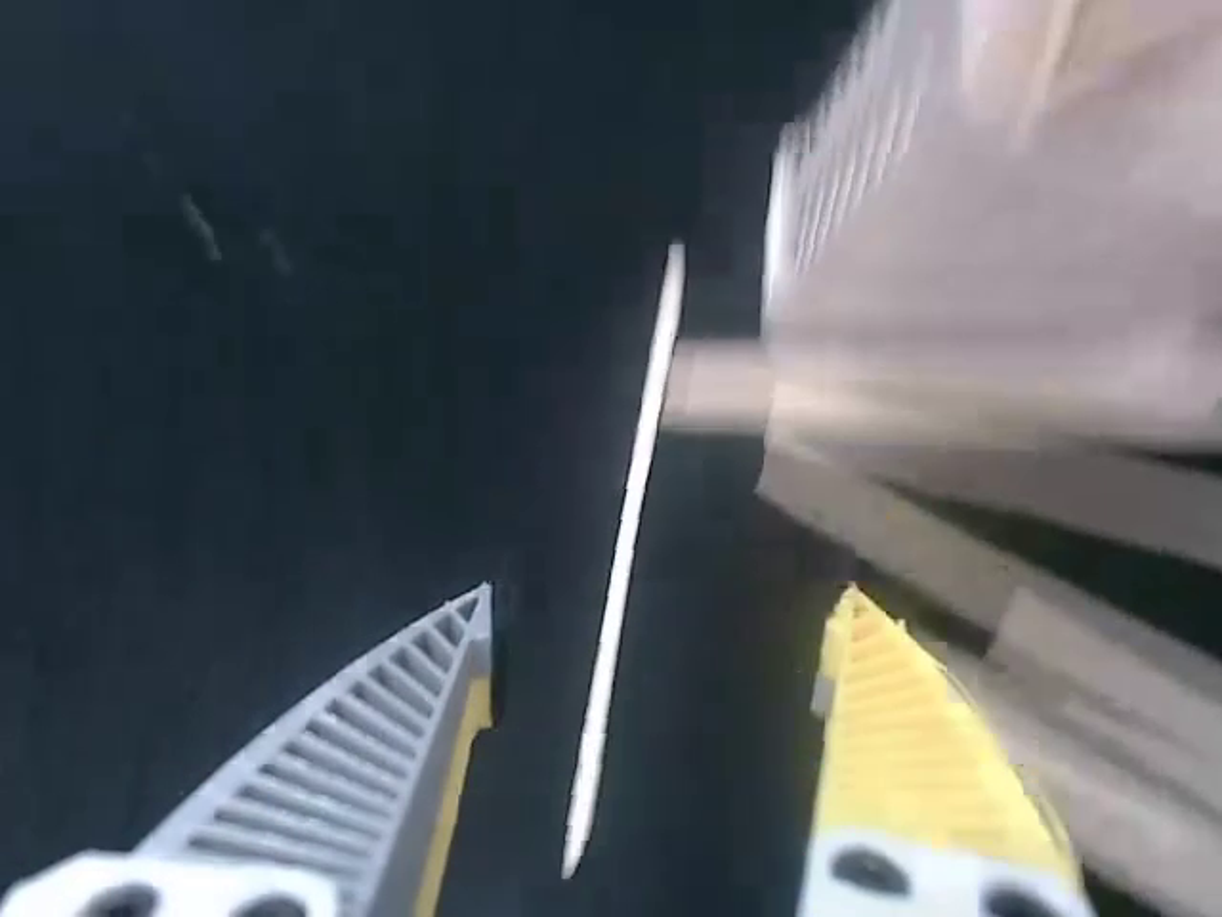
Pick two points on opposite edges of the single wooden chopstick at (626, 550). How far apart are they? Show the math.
True size ≈ 23.1 cm
Edge pixels: (569, 878), (680, 242)
Size in the image = sqrt((680 - 569)^2 + (878 - 242)^2) = 646 px
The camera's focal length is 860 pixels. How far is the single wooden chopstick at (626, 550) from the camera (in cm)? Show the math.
Distance = focal length * true size / size in the image = 860 * 23.1 / 646 = 30.8 cm
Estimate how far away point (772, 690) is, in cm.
29.5
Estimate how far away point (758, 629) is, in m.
0.300
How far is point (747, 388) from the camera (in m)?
0.322
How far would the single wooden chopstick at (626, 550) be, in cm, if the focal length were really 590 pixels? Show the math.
Distance = focal length * true size / size in the image = 590 * 23.1 / 646 = 21.1 cm
